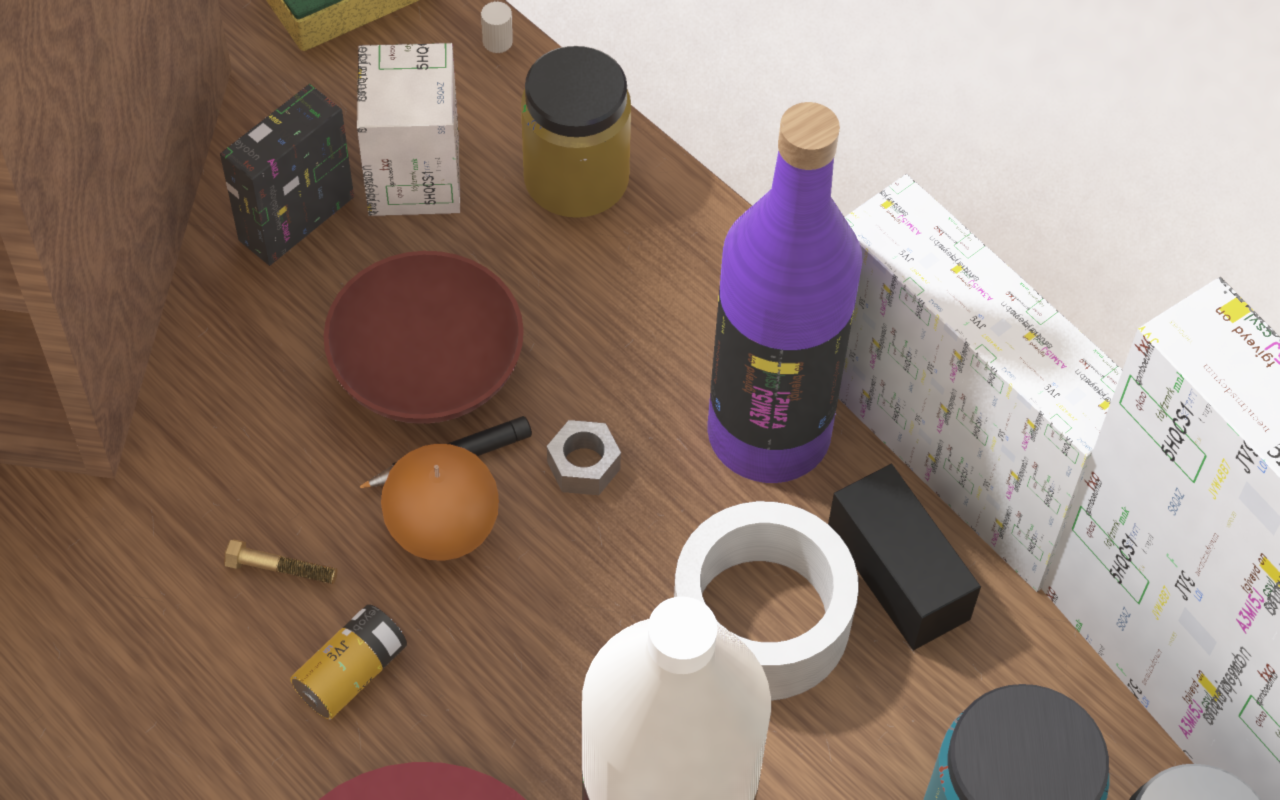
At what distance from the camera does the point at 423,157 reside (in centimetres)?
147.7

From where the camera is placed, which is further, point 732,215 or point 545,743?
point 732,215

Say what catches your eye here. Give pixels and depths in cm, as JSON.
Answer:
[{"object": "bottle", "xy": [674, 711], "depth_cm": 105.9}]

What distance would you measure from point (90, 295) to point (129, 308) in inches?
3.30

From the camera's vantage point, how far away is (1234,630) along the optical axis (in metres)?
1.226

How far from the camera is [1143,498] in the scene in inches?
48.71

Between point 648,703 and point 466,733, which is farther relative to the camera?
point 466,733

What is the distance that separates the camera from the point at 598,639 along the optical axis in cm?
137.6

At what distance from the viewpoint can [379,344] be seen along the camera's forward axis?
1.473 meters

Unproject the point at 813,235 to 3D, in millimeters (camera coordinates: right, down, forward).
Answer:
(91, -86, 1246)

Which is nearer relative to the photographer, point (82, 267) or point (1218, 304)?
point (1218, 304)

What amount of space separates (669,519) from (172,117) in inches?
15.38

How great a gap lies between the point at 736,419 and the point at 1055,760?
11.33 inches

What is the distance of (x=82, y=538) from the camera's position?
1.403 metres

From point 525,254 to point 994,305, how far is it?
1.121ft

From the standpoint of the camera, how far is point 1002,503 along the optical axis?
4.487ft

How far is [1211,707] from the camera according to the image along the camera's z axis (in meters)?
1.291

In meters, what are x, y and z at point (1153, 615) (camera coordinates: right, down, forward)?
(0.280, 0.117, 1.294)
